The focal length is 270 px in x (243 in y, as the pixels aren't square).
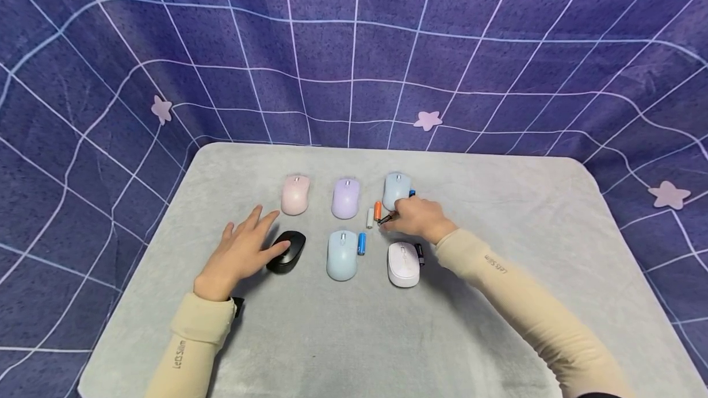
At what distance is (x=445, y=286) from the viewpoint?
0.515 meters

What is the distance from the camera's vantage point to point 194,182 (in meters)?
0.656

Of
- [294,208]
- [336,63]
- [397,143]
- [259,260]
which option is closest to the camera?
[259,260]

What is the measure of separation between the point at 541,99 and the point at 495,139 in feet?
0.423

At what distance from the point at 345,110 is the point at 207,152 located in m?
0.385

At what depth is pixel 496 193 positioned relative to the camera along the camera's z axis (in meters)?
0.644

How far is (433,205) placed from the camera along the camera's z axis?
509 mm

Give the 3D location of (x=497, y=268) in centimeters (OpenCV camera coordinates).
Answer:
(20.3, 10.9, 38.4)

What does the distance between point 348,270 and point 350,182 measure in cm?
22.5

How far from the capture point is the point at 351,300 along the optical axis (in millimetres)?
501

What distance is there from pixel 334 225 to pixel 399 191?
0.551ft

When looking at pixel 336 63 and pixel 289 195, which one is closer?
pixel 336 63

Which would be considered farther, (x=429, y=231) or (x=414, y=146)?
(x=414, y=146)

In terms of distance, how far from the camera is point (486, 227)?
0.596 m

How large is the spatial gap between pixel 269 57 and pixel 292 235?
0.378 metres

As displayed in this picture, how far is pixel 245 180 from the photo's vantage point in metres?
0.657

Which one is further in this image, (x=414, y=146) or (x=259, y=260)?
(x=414, y=146)

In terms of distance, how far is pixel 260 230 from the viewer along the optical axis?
466 millimetres

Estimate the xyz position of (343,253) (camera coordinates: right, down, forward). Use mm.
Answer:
(-20, 118, 530)

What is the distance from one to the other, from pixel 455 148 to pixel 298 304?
1.801 ft

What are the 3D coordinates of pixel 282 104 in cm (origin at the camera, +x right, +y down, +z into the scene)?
(-15.9, -23.4, 61.5)

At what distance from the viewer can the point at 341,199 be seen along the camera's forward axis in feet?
1.973

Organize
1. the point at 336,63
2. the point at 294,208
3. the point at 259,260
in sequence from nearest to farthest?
the point at 259,260 < the point at 336,63 < the point at 294,208
